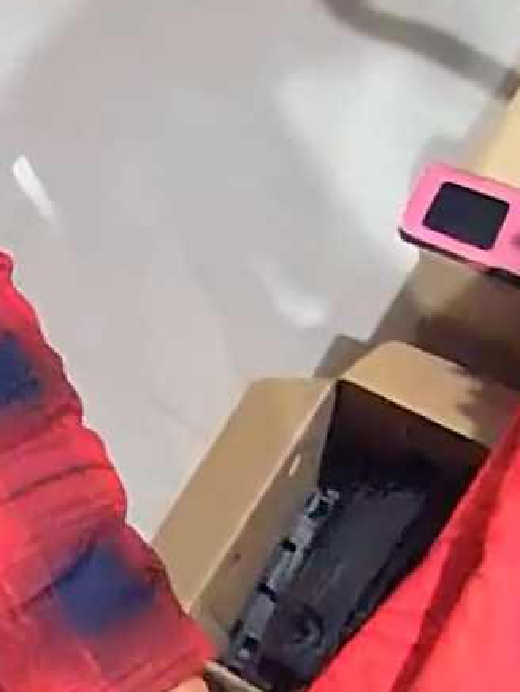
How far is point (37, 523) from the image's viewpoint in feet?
0.919

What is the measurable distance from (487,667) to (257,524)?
49.3 centimetres

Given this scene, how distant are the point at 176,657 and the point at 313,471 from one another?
54.7cm

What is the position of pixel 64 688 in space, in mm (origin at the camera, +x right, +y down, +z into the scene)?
(-51, 90, 258)

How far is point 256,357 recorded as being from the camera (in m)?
1.019

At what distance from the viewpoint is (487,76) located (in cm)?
118.8

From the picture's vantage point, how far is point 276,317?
103.3 centimetres

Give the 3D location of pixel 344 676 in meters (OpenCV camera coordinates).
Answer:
(0.034, 0.131, 0.382)

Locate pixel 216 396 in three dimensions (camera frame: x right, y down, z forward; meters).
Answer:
(-0.044, 0.052, 0.998)

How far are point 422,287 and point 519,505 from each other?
1.795 ft

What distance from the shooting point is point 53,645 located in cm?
26.3

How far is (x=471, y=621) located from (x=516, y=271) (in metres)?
0.483

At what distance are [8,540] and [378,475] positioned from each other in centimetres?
52.7

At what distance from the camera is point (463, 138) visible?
3.878ft

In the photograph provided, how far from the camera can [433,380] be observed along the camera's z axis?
797 mm

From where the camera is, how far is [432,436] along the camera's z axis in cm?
74.3

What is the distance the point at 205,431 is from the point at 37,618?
69.0 centimetres

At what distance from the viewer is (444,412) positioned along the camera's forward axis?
2.463 ft
